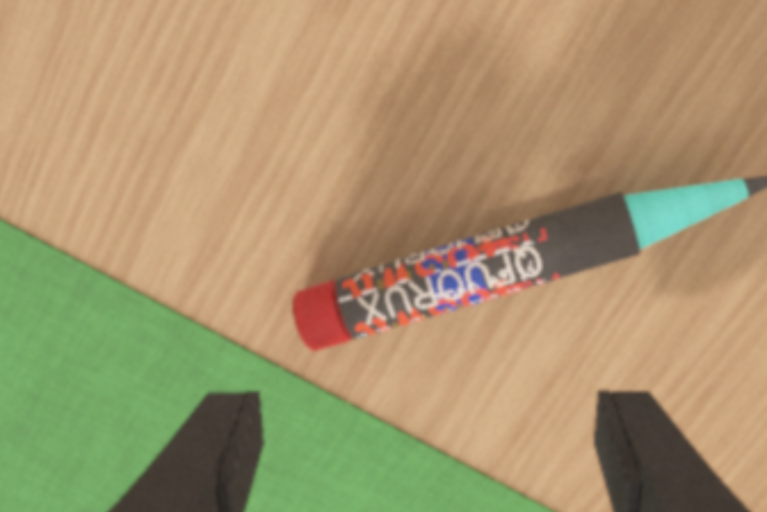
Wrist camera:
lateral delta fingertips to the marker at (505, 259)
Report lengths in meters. 0.014 meters to the right.
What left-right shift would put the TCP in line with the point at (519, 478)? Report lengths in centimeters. 2.0 centimeters to the right.
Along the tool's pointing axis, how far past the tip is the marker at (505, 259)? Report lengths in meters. 0.018 meters.
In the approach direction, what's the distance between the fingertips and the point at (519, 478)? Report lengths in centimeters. 3.1 centimeters.
